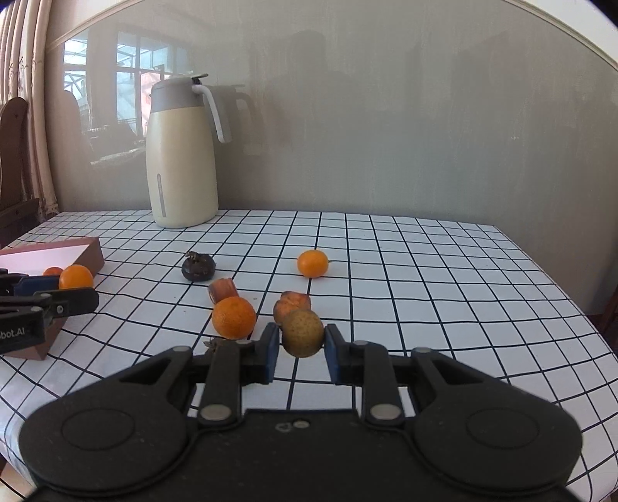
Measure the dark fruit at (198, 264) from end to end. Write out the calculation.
Actual size ≈ 3.6 cm
Edges: (195, 282), (201, 253)
Apparent size = √((201 − 195)² + (282 − 253)²) = 30 px
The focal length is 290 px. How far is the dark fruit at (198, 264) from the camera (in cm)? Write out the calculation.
Distance from the camera = focal length × actual size ÷ apparent size = 290 × 3.6 ÷ 30 = 34.8 cm
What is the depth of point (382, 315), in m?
0.28
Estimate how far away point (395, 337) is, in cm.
25.4
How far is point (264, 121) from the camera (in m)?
0.51
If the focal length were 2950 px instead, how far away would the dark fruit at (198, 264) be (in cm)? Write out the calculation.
Distance from the camera = focal length × actual size ÷ apparent size = 2950 × 3.6 ÷ 30 = 354.0 cm
